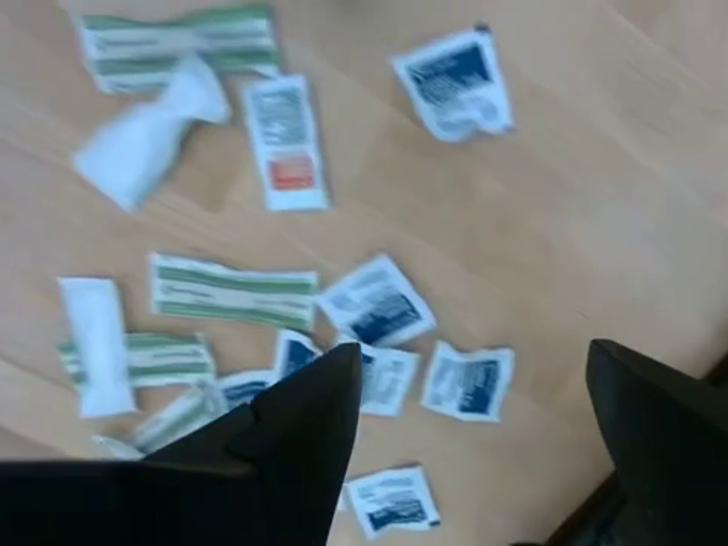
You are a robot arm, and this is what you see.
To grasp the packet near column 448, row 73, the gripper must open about four centimetres.
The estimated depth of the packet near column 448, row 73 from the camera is twenty-three centimetres.
